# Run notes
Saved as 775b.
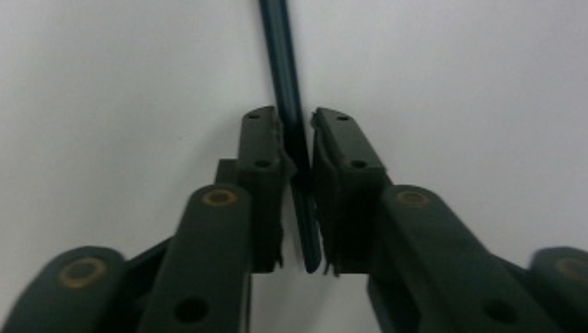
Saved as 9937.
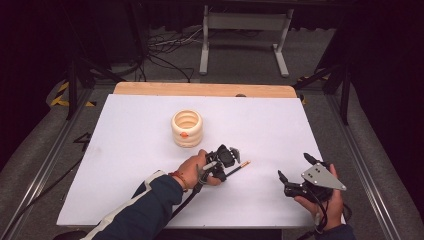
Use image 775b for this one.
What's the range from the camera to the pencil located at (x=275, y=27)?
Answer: 10.2 cm
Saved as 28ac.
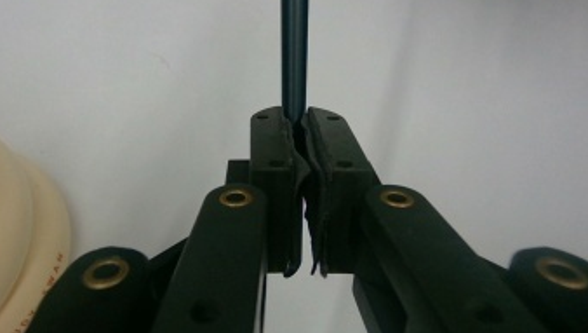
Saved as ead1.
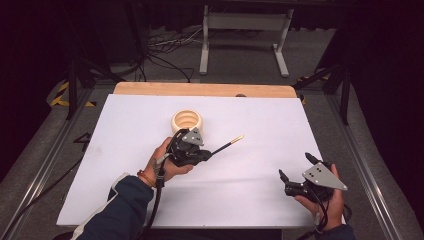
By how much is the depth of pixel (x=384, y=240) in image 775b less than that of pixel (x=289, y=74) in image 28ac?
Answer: 3.4 cm
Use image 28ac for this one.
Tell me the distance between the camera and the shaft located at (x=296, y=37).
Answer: 10.3 cm
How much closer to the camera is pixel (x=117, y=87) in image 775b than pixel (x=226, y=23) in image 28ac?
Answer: 14.1 cm
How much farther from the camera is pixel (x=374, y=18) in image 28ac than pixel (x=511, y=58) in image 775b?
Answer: 13.9 cm
